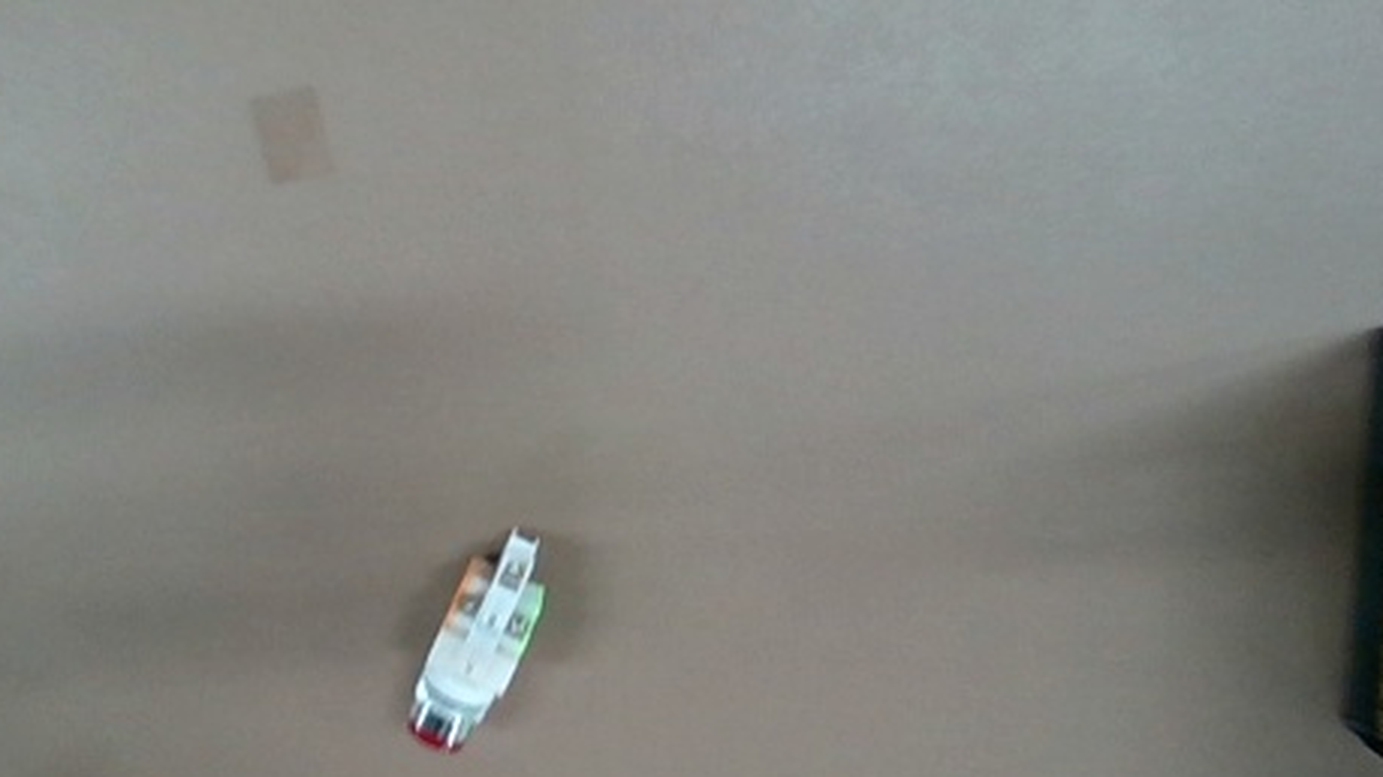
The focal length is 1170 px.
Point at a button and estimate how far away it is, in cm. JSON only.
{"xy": [471, 652], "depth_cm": 41.2}
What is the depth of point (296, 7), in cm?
38.7
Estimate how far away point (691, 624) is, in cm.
44.1
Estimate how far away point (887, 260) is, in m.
0.401
